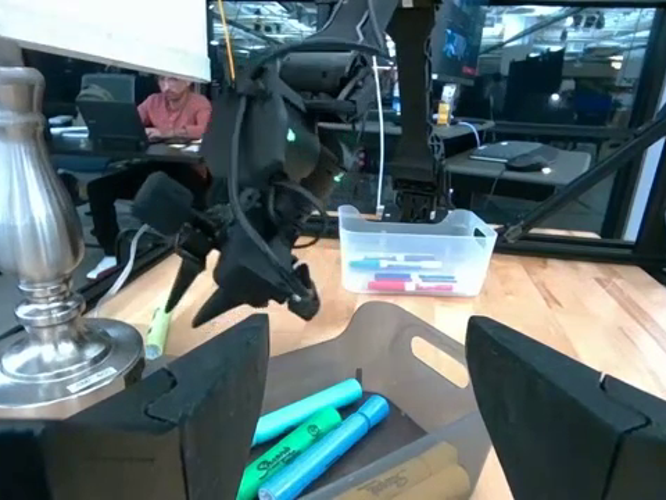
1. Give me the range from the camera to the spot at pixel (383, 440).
It's about 327mm away.
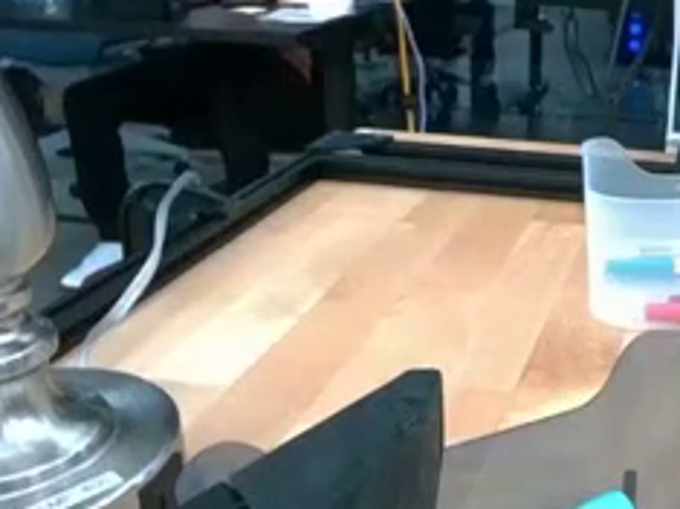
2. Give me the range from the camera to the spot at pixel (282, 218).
It's about 707mm away.
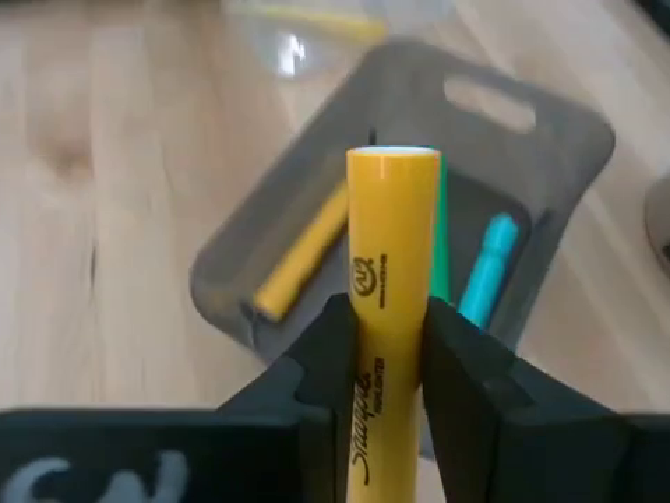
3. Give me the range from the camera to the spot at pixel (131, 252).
It's about 288mm away.
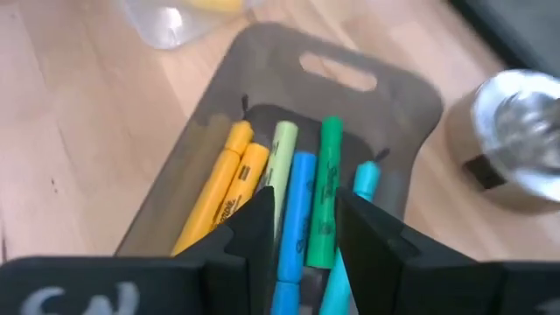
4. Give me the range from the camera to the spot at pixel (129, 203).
It's about 213mm away.
